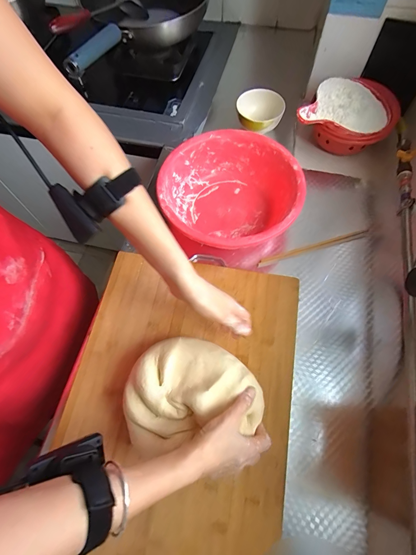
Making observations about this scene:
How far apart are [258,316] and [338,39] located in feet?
2.200

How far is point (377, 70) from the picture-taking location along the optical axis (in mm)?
747

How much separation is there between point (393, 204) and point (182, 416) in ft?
2.111

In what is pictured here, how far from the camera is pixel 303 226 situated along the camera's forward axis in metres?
0.628

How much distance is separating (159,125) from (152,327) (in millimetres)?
527

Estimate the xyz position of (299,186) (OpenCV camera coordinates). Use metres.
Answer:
(0.170, -0.168, 0.552)

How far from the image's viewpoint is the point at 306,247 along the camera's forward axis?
23.93 inches

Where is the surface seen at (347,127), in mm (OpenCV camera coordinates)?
(296, -319, 632)

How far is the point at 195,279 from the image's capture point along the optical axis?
0.356 meters

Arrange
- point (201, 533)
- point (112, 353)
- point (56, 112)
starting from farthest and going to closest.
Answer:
1. point (112, 353)
2. point (201, 533)
3. point (56, 112)

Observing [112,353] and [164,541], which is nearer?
[164,541]

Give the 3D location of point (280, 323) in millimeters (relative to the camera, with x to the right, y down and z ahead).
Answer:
(124, 79, 511)

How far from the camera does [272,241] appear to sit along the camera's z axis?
0.606 meters

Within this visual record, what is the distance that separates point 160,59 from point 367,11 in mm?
509

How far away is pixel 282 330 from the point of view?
1.665ft

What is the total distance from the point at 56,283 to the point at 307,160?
0.641 metres

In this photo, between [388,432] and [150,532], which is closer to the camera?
[150,532]

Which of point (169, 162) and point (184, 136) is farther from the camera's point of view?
point (184, 136)

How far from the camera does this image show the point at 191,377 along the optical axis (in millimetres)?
400

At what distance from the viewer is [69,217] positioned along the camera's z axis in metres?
0.341

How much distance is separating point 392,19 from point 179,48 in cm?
51.9

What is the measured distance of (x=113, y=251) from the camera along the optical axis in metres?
1.378

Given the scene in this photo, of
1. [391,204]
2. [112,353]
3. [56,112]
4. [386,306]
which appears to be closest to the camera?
[56,112]
